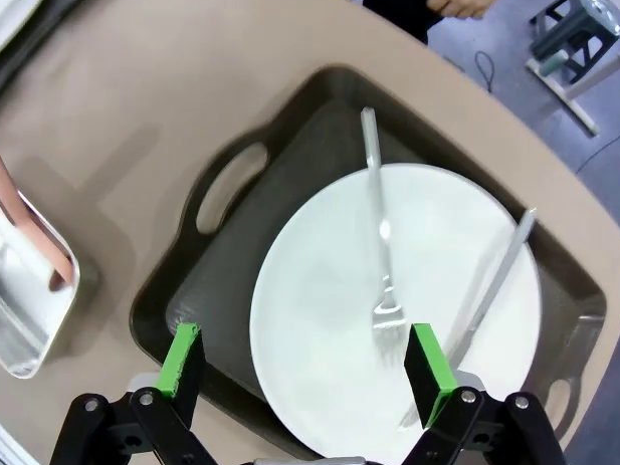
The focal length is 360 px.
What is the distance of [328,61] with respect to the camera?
0.33 m

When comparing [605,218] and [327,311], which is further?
[605,218]

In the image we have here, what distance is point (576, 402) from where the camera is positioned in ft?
0.94

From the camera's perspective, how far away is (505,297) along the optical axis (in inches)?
11.38

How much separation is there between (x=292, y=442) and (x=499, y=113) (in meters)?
0.37

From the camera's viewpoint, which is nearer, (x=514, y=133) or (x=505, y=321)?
(x=505, y=321)

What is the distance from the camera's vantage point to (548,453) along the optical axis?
6.4 centimetres

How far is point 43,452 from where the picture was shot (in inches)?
9.74

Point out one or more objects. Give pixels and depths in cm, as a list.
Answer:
- plate (323, 295): 28.0 cm

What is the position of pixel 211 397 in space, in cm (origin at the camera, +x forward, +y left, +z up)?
(25.3, 7.6, -12.5)

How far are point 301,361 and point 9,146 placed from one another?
0.37 meters

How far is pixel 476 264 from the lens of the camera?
0.29 metres

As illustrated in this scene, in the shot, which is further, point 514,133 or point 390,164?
point 514,133

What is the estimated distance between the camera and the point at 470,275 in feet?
0.95

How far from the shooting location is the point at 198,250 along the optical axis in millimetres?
285

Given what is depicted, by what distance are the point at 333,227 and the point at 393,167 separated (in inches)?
2.80

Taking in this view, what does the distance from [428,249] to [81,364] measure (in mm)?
322

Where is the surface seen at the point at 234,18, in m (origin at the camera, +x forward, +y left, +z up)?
(0.327, 0.078, 0.221)
